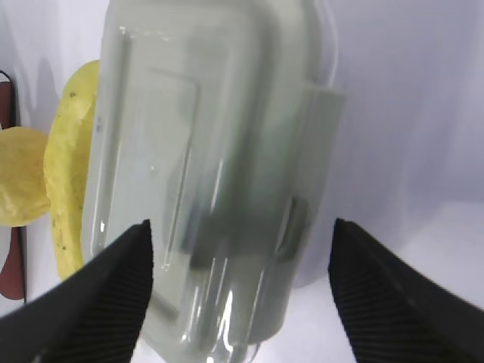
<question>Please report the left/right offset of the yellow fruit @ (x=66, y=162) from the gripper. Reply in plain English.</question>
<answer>Maybe 105 millimetres left.</answer>
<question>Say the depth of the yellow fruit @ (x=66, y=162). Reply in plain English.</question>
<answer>The camera is 229 millimetres from the yellow fruit @ (x=66, y=162).</answer>
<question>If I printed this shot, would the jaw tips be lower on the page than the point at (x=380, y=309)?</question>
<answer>No.</answer>
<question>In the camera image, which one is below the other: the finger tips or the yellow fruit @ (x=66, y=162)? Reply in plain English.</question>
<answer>In the camera image, the finger tips are below the yellow fruit @ (x=66, y=162).</answer>
